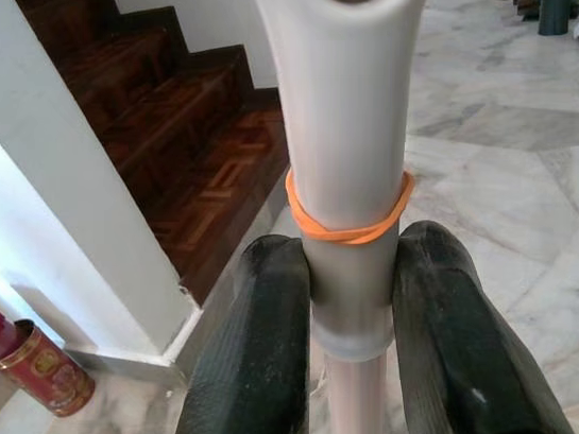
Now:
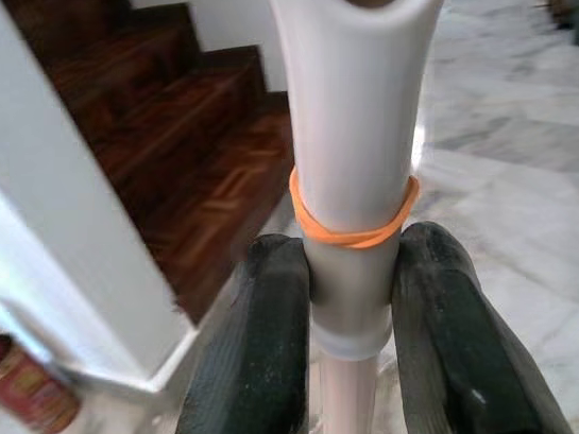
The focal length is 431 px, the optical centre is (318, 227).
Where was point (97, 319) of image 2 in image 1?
[111, 298]
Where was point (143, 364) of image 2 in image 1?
[155, 341]
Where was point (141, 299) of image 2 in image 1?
[150, 280]
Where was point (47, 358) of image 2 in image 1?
[60, 343]
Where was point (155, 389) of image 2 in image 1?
[166, 364]
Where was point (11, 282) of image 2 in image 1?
[28, 269]
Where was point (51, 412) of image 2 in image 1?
[69, 392]
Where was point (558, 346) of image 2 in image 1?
[531, 303]
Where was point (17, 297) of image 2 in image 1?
[32, 285]
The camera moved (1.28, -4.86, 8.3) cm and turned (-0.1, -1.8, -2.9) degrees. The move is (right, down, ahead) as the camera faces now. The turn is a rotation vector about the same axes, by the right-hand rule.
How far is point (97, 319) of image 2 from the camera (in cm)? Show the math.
Same point in image 1: (111, 298)
Lens distortion: small
With the camera's turn undone = (111, 298) rotated by (0.1, 1.8, 2.9) degrees = (124, 286)
Disparity in y = 286 − 319 = -33 px
Pixels from centre = 286 − 227 = 59 px
Depth = (focal length × move down − pixels from centre × move ahead) / disparity = (431 × (-4.86) − 59 × 8.3) / (-33) = (-2094.66 − 489.7) / (-33) = -2584.36 / (-33) = 78.3 cm
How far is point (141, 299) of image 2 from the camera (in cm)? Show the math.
Same point in image 1: (150, 280)
Lens distortion: small
With the camera's turn undone = (150, 280) rotated by (0.1, 1.8, 2.9) degrees = (163, 270)
Disparity in y = 270 − 299 = -29 px
Pixels from centre = 270 − 227 = 43 px
Depth = (focal length × move down − pixels from centre × move ahead) / disparity = (431 × (-4.86) − 43 × 8.3) / (-29) = (-2094.66 − 356.9) / (-29) = -2451.56 / (-29) = 84.5 cm
